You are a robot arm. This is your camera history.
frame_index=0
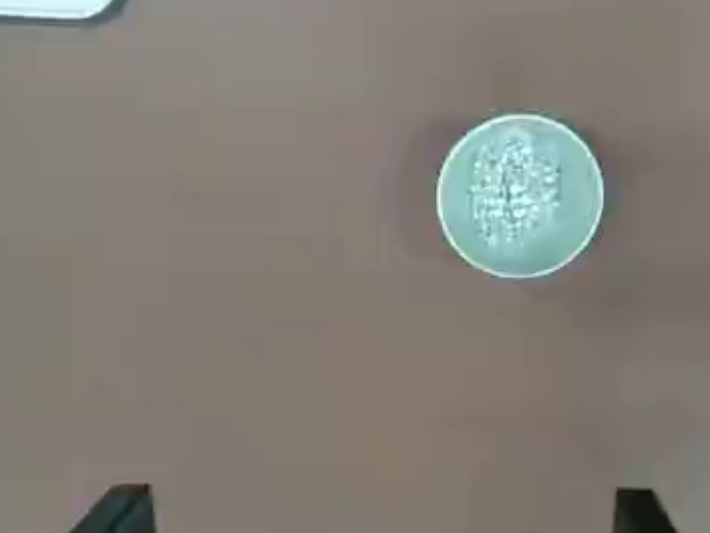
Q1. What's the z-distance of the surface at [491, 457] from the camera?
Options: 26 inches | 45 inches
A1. 26 inches

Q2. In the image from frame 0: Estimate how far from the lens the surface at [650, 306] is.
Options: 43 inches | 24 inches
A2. 24 inches

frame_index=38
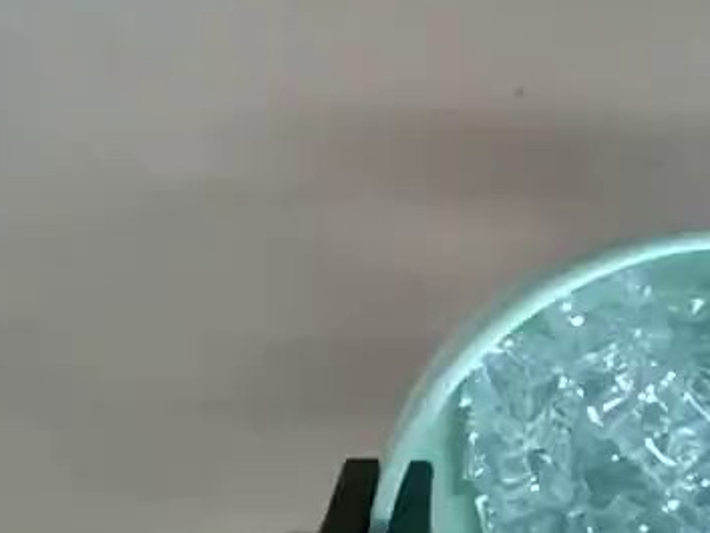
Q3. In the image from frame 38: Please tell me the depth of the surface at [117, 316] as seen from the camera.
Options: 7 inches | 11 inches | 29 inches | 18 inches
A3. 11 inches

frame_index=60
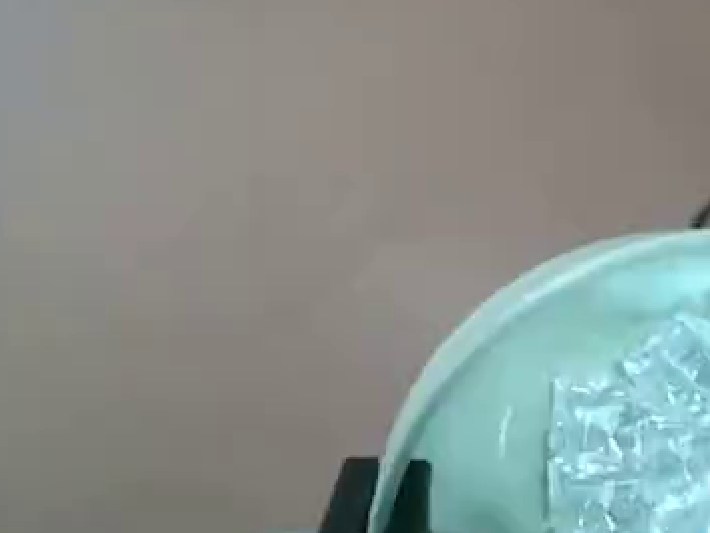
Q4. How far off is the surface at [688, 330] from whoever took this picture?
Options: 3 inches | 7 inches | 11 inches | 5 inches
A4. 7 inches

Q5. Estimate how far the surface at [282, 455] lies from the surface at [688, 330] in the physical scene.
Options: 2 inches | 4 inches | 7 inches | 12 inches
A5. 12 inches

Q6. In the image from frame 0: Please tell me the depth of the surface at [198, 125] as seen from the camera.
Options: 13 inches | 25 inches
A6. 25 inches

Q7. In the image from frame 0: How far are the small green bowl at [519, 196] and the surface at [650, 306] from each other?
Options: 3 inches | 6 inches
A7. 6 inches

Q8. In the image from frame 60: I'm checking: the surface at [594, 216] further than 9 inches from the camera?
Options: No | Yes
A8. Yes

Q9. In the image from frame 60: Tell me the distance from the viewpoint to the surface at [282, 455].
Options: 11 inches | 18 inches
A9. 18 inches

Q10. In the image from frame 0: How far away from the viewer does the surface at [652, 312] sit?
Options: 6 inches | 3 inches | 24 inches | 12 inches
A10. 24 inches

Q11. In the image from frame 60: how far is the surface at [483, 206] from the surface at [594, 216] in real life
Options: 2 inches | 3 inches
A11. 3 inches

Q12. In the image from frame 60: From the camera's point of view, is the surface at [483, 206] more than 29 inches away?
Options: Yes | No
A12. No

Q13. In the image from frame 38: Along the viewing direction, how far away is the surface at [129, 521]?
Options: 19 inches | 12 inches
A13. 12 inches

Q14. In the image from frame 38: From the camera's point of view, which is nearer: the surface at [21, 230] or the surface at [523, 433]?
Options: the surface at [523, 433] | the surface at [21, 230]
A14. the surface at [523, 433]

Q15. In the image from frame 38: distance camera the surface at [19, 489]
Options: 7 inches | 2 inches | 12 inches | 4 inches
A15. 12 inches

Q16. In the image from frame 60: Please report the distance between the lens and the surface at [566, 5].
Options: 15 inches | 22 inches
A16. 22 inches

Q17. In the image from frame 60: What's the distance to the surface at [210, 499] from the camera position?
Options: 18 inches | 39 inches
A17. 18 inches

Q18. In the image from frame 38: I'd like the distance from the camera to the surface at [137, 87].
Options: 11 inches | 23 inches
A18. 11 inches

